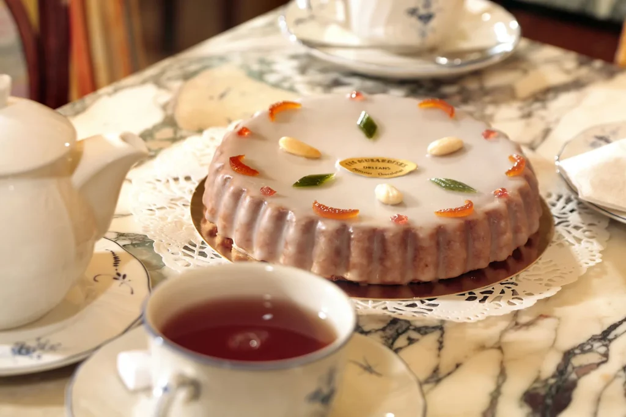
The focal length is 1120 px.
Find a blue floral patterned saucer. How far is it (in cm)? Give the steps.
Location: (356, 392)
Edges: (70, 383), (418, 383)
Size in the image = 418 - 70 = 348 px
Real size ≈ 14.7 cm
Distance = focal length * real size / size in the image = 1120 * 14.7 / 348 = 47.3 cm
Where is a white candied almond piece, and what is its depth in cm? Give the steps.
Location: (298, 148)
Edges: (278, 140), (320, 156)
Size in the image = sqrt((320 - 278)^2 + (156 - 140)^2) = 45 px
Real size ≈ 2.5 cm
Distance = focal length * real size / size in the image = 1120 * 2.5 / 45 = 62.2 cm
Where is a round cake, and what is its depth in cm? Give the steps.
Location: (370, 189)
Edges: (208, 179), (538, 199)
Size in the image = sqrt((538 - 208)^2 + (199 - 179)^2) = 331 px
Real size ≈ 17.6 cm
Distance = focal length * real size / size in the image = 1120 * 17.6 / 331 = 59.6 cm
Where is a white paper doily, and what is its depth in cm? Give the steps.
Location: (495, 301)
Edges: (131, 199), (581, 274)
Size in the image = sqrt((581 - 131)^2 + (274 - 199)^2) = 456 px
Real size ≈ 24.7 cm
Distance = focal length * real size / size in the image = 1120 * 24.7 / 456 = 60.7 cm
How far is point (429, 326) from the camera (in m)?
0.55
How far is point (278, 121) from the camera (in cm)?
65.6
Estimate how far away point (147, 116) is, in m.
0.74
